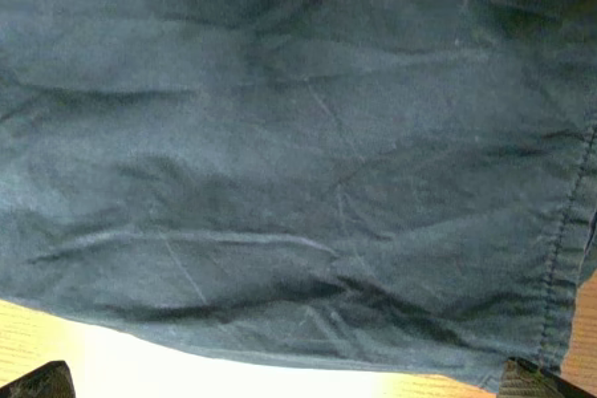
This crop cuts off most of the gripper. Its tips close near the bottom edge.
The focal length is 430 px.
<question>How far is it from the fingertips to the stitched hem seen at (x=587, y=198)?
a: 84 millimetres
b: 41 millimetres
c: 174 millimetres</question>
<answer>c</answer>
